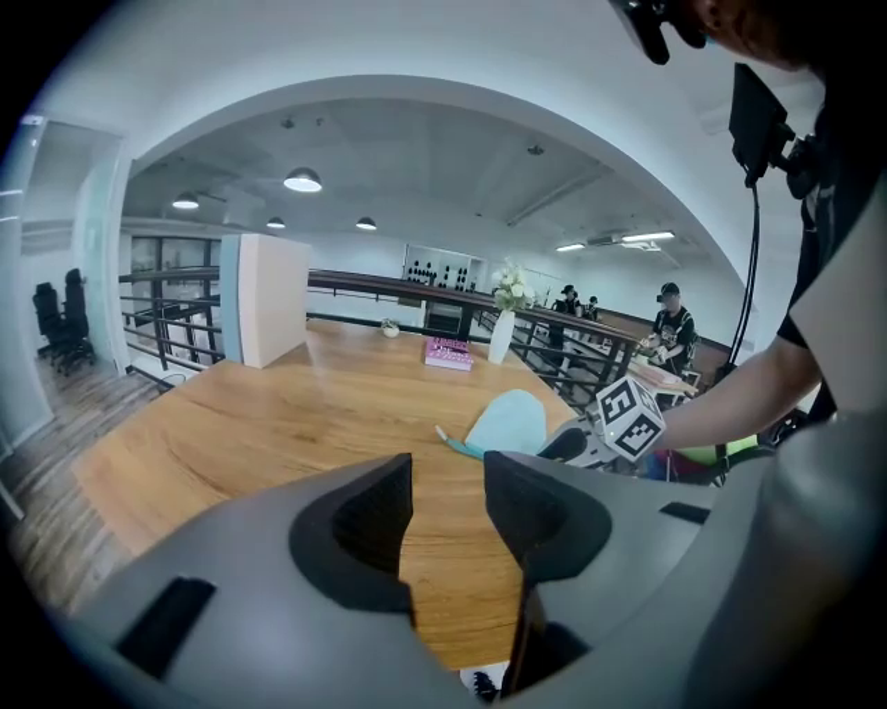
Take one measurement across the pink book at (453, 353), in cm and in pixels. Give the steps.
Actual size ≈ 16.4 cm
Edges: (425, 349), (472, 357)
Size in the image = √((472 − 425)² + (357 − 349)²) = 48 px
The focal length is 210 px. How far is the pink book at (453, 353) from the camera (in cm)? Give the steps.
Depth = focal length × actual size ÷ size in the image = 210 × 16.4 ÷ 48 = 71.7 cm
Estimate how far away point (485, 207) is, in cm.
461.4
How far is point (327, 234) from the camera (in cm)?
507.6
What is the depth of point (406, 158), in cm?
305.4
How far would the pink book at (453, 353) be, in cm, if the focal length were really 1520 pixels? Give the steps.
Depth = focal length × actual size ÷ size in the image = 1520 × 16.4 ÷ 48 = 519.3 cm
